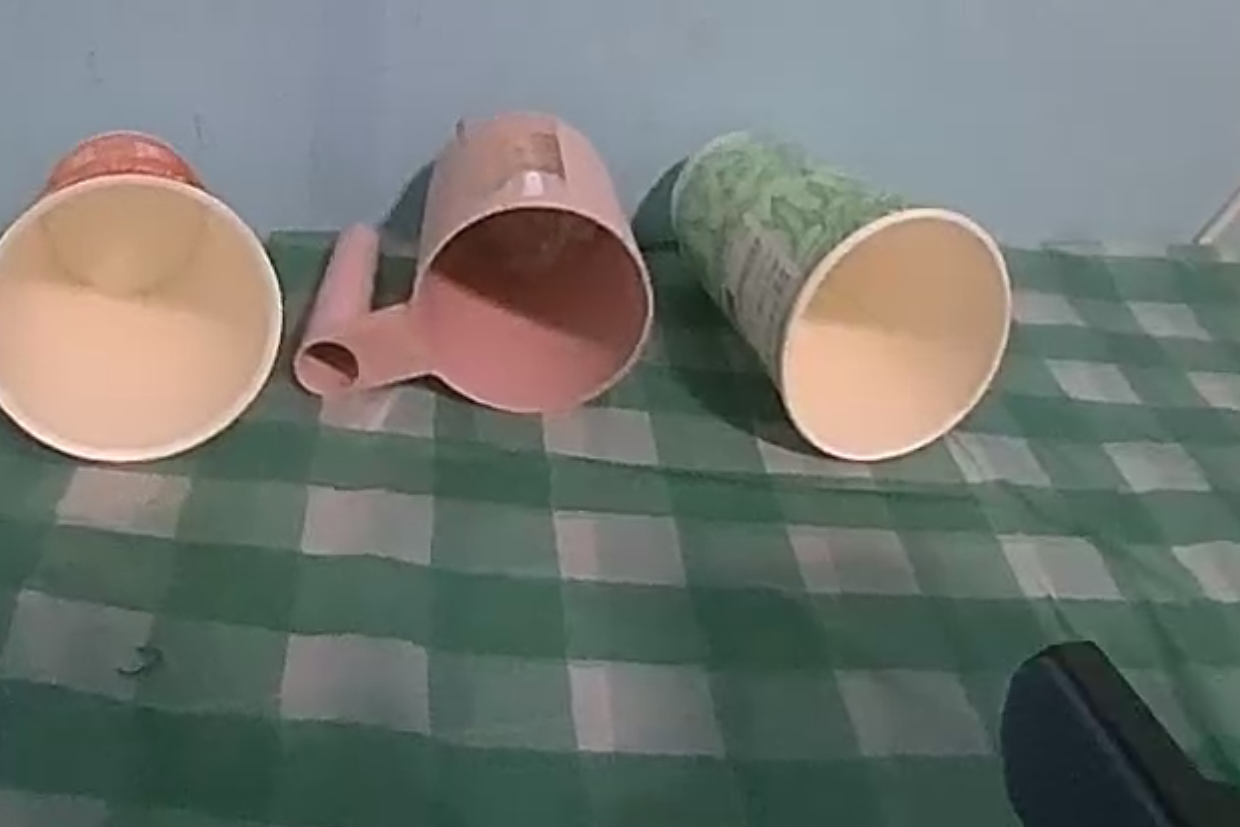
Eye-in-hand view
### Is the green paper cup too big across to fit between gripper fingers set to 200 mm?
No

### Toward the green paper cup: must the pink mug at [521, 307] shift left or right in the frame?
Right

